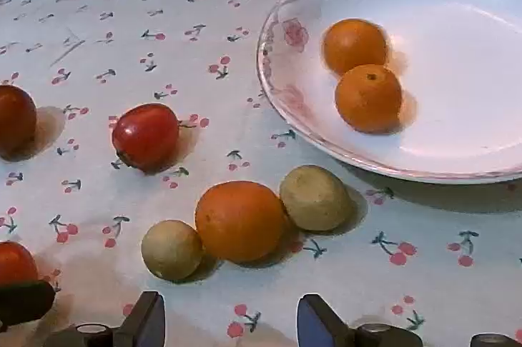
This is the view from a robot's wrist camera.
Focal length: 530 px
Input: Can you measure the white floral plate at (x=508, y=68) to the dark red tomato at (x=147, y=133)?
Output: That's roughly 18.4 centimeters.
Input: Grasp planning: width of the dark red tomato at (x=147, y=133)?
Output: roughly 3.3 centimeters
